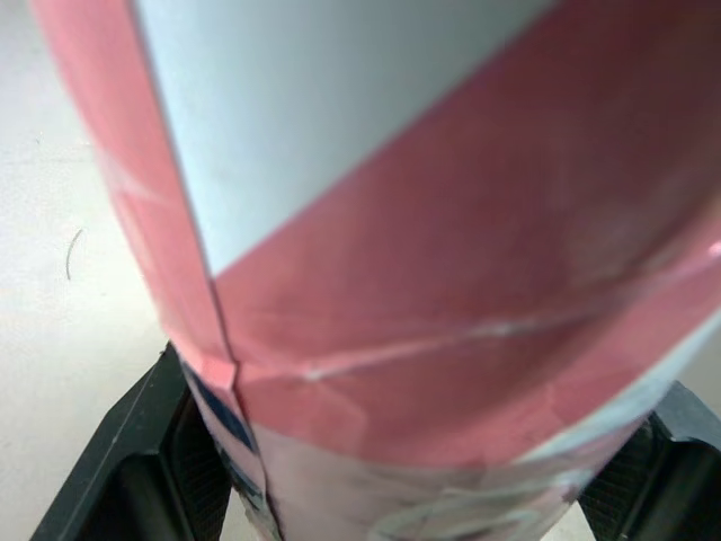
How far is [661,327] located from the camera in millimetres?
61

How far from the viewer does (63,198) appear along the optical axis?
126mm

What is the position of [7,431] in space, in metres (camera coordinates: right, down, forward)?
(-0.083, 0.038, 0.102)

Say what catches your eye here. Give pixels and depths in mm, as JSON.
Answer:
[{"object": "pink-and-white cardboard tube", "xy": [427, 247], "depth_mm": 45}]

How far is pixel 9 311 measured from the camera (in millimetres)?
113

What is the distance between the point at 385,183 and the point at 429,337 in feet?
0.057

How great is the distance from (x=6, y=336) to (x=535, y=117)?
0.131 metres

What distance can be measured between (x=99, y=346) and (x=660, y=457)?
0.390ft

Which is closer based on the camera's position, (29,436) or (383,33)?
(383,33)

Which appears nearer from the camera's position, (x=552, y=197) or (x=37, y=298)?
(x=552, y=197)

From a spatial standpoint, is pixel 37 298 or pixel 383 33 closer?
pixel 383 33

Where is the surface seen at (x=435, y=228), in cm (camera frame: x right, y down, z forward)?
(0.7, -0.4, 4.4)

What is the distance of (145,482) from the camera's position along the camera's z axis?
6.1 centimetres

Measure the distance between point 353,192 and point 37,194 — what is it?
12.6cm

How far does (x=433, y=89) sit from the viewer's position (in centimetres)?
4.0

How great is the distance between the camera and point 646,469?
63 millimetres

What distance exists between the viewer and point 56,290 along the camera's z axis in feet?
0.380

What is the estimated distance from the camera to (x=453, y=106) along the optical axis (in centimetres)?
4.1
